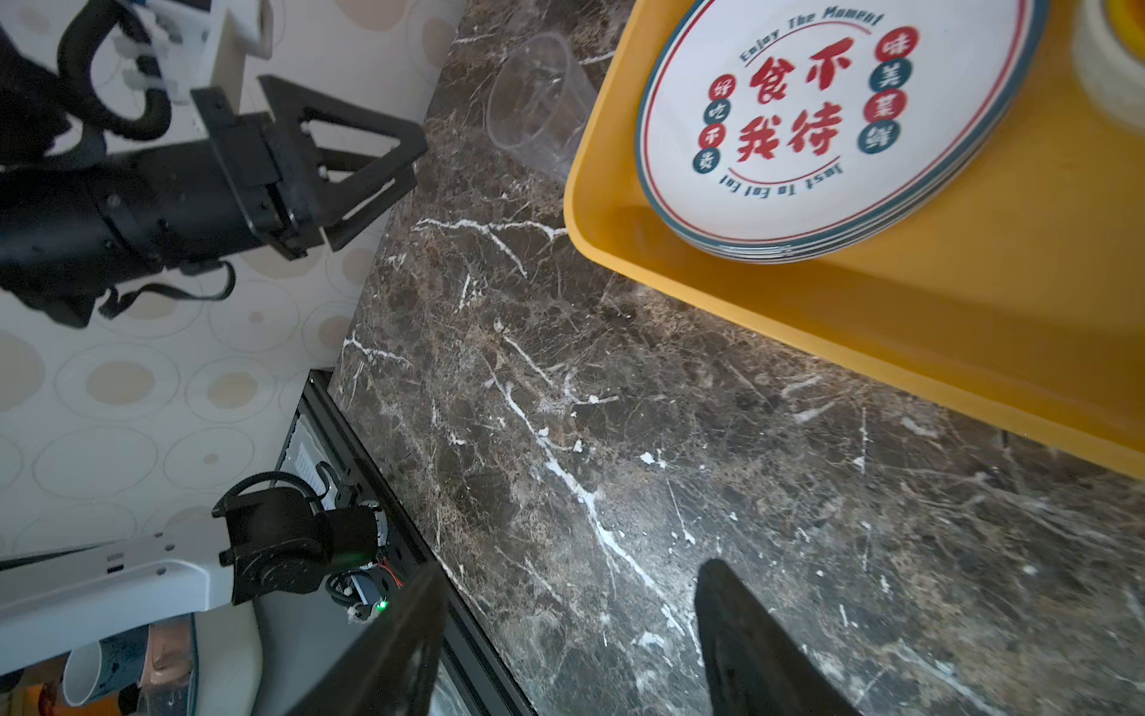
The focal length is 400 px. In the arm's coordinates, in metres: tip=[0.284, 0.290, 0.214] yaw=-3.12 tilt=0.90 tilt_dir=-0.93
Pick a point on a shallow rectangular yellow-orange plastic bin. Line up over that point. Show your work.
Shallow rectangular yellow-orange plastic bin: at (984, 306)
Spot straight below the gripper: (756, 500)
Error right in the image ≈ 0.118 m
Error up in the image ≈ 0.094 m
Image right, in the arm's axes = (cos(yaw), sin(yaw)) = (cos(-3.12), sin(-3.12)) = (-1.000, -0.022)
Image up, in the arm's axes = (-sin(yaw), cos(yaw)) = (0.022, -1.000)
Move = error right × image right + error up × image up = 0.118 × (-1.000, -0.022) + 0.094 × (0.022, -1.000) = (-0.116, -0.097) m
New position = tip + move = (0.284, 0.290) + (-0.116, -0.097) = (0.168, 0.193) m
Distance to move = √((-0.116)² + (-0.097)²) = 0.151 m
Already lined up (within 0.02 m)? 0.151 ≥ 0.02, so no
